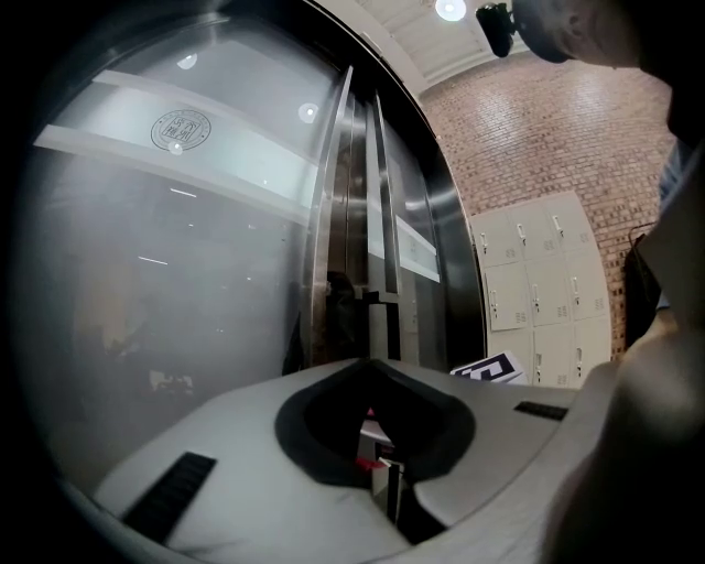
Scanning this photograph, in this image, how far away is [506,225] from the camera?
0.938 meters

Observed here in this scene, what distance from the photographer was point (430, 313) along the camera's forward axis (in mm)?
807

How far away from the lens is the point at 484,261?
1025 mm

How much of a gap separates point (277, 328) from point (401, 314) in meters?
0.291

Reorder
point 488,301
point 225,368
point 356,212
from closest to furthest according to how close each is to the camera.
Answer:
point 225,368, point 356,212, point 488,301

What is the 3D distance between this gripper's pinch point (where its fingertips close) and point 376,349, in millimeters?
359

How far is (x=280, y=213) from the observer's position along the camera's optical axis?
0.309 m

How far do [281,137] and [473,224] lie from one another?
1336mm

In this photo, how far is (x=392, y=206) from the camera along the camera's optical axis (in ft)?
1.594

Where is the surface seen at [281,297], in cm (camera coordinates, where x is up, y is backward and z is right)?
(-3.6, -29.2, -14.7)

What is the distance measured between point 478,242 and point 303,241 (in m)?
1.251

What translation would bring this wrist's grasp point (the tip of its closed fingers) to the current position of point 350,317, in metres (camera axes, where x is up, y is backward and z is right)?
(-0.005, -0.134, -0.022)

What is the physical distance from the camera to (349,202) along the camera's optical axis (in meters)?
0.459

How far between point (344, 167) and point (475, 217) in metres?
1.153

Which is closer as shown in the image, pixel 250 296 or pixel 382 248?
pixel 250 296

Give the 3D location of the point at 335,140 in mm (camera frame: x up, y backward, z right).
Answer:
(329, -324, -58)

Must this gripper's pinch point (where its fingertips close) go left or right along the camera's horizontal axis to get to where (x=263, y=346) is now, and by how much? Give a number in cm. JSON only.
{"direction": "left", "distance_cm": 17.5}

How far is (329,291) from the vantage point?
0.257 meters

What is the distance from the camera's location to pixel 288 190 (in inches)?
12.84

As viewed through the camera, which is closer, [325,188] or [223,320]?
[223,320]

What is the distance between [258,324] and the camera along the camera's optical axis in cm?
25.4

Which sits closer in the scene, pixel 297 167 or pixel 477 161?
pixel 297 167

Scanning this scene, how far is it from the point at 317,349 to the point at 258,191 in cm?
31.5

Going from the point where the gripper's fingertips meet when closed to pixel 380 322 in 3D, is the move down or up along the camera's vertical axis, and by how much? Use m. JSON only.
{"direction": "down", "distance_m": 0.071}

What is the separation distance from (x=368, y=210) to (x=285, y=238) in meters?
0.329

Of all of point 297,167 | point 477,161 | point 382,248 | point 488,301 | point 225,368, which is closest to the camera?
point 225,368

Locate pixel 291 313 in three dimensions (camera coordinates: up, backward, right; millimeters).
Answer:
(-66, -302, -132)
